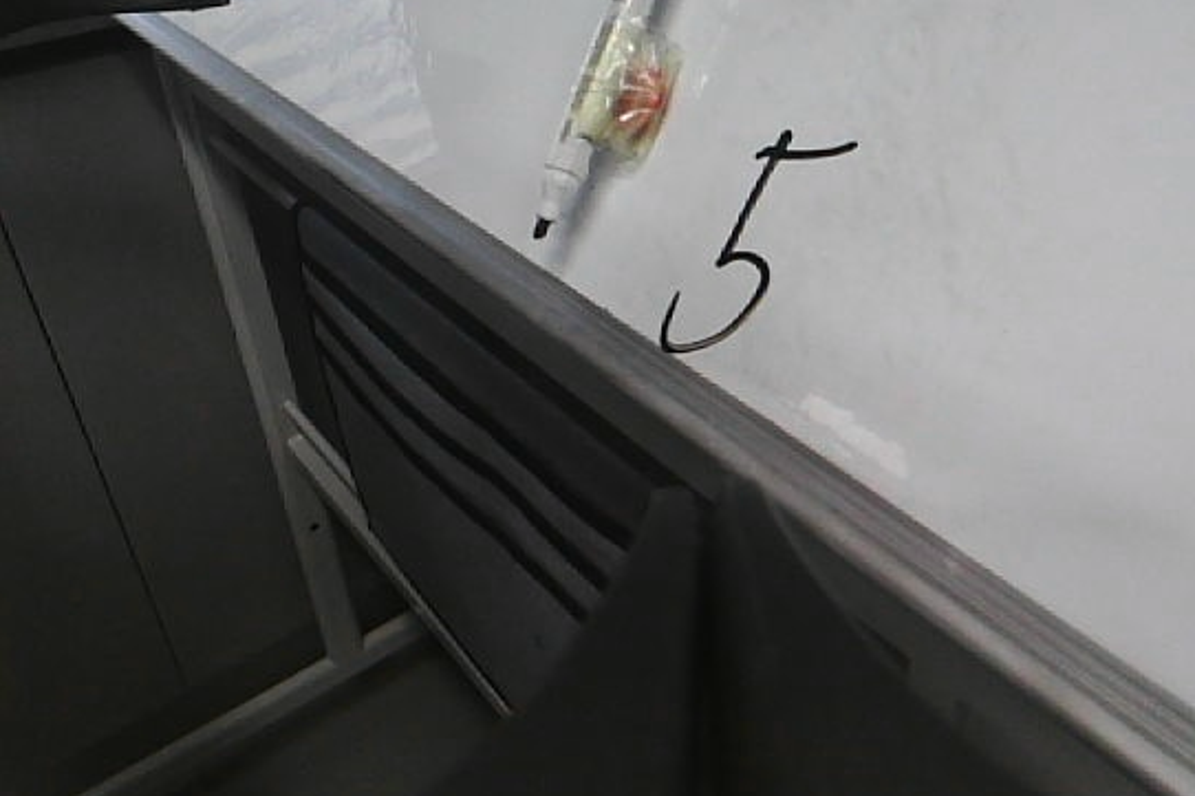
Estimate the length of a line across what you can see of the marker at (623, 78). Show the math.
Actual size ≈ 3.1 cm
Edge pixels: (585, 64), (668, 96)
Size in pixels = √((668 − 585)² + (96 − 64)²) = 89 px
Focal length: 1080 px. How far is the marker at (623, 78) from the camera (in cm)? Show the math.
Distance from the camera = focal length × actual size ÷ size in pixels = 1080 × 3.1 ÷ 89 = 37.6 cm
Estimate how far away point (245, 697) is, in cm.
120.4
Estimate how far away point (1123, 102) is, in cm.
28.8
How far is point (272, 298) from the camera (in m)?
0.980
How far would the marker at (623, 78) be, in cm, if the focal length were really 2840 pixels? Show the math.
Distance from the camera = focal length × actual size ÷ size in pixels = 2840 × 3.1 ÷ 89 = 98.9 cm
